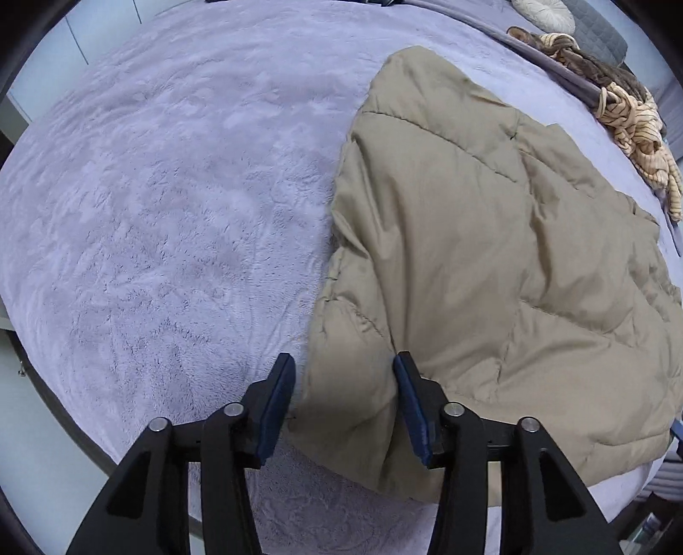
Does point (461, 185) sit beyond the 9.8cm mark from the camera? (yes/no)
yes
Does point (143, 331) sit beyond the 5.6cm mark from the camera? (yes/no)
yes
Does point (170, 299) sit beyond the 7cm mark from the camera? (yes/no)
yes
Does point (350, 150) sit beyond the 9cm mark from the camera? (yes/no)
yes
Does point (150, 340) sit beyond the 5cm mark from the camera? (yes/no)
yes
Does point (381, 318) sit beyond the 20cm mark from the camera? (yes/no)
no
